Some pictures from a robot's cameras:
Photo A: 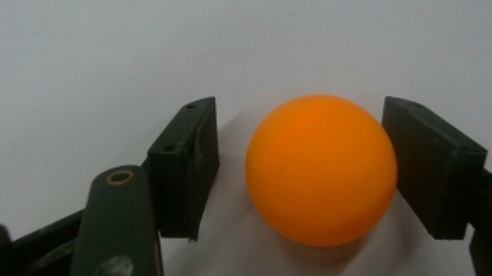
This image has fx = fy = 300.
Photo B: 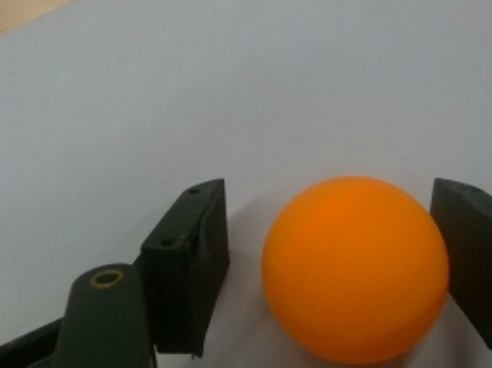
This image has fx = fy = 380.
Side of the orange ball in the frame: right.
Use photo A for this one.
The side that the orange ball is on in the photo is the right.
